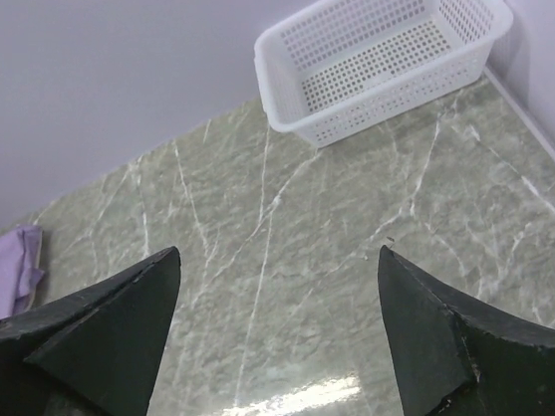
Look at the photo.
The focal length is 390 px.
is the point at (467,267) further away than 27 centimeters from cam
yep
